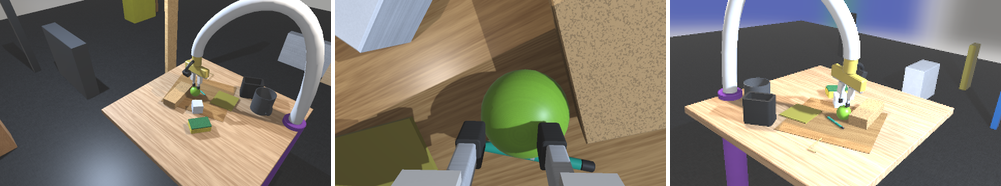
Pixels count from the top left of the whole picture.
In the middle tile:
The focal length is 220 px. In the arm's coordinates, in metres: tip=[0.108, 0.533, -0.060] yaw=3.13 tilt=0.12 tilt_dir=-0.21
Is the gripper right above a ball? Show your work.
Ball: pixel (522, 111)
Spot straight below the gripper: (512, 131)
Error right in the picture ≈ 0.004 m
Error up in the picture ≈ 0.009 m
Picture right, in the arm's axes = (cos(yaw), sin(yaw)) = (cos(3.13), sin(3.13)) = (-1.000, 0.012)
Picture up, in the arm's axes = (-sin(yaw), cos(yaw)) = (-0.012, -1.000)
Move = error right · picture right + error up · picture up = 0.004 · (-1.000, 0.012) + 0.009 · (-0.012, -1.000) = (-0.004, -0.009) m
New position = tip + move = (0.108, 0.533) + (-0.004, -0.009) = (0.104, 0.524) m
Distance to move = √((-0.004)² + (-0.009)²) = 0.010 m
Lined up (within 0.02 m)? 0.010 < 0.02, so yes
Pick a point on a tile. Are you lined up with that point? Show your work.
Tile: pixel (373, 159)
Spot straight below the gripper: (512, 131)
Error right in the picture ≈ -0.120 m
Error up in the picture ≈ -0.063 m
Picture right, in the arm's axes = (cos(yaw), sin(yaw)) = (cos(3.13), sin(3.13)) = (-1.000, 0.012)
Picture up, in the arm's axes = (-sin(yaw), cos(yaw)) = (-0.012, -1.000)
Move = error right · picture right + error up · picture up = -0.120 · (-1.000, 0.012) + (-0.063) · (-0.012, -1.000) = (0.121, 0.062) m
New position = tip + move = (0.108, 0.533) + (0.121, 0.062) = (0.229, 0.595) m
Distance to move = √(0.121² + 0.062²) = 0.136 m
Lined up (within 0.02 m)? 0.136 ≥ 0.02, so no
